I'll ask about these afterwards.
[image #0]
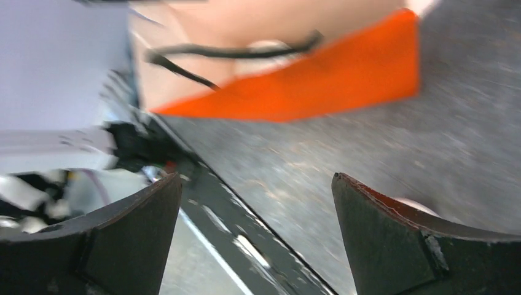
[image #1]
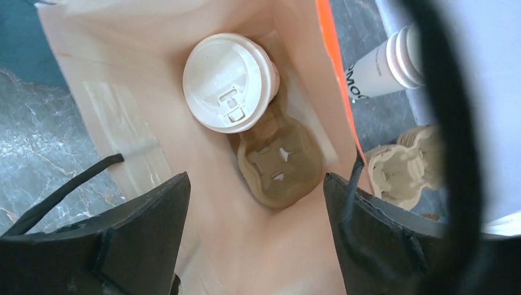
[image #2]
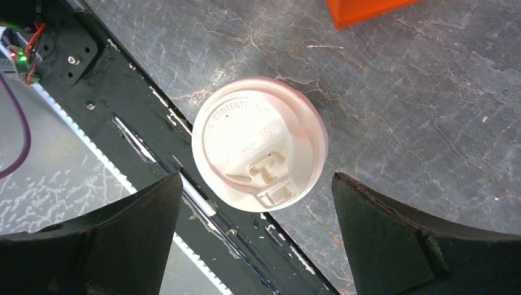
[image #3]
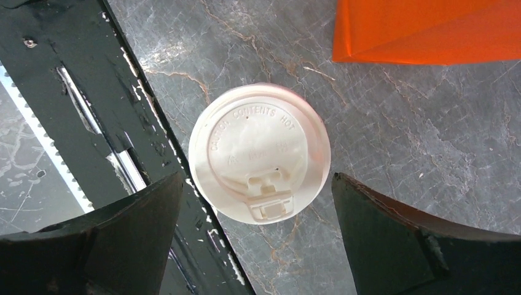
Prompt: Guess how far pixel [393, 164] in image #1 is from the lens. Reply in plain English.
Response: About 43.5 cm.

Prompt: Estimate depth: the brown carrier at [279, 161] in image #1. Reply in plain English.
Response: It's about 30.9 cm away.

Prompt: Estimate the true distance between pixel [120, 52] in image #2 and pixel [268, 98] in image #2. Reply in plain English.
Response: About 22.9 cm.

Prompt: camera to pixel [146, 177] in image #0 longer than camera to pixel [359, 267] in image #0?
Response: yes

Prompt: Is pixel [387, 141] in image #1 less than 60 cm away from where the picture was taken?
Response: yes

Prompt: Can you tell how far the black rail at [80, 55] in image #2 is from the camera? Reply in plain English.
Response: Close to 29.9 cm.

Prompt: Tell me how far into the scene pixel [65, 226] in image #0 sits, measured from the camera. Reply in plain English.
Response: Approximately 7.7 cm.

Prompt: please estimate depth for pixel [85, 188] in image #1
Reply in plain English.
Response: It's 29.9 cm away.

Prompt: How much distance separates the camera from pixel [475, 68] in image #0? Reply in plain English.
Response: It's 32.6 cm away.

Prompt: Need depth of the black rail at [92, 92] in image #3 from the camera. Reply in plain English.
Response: It's 26.4 cm away.

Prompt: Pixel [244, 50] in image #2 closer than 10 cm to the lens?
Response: no

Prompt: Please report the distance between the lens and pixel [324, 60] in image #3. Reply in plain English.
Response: Close to 25.7 cm.

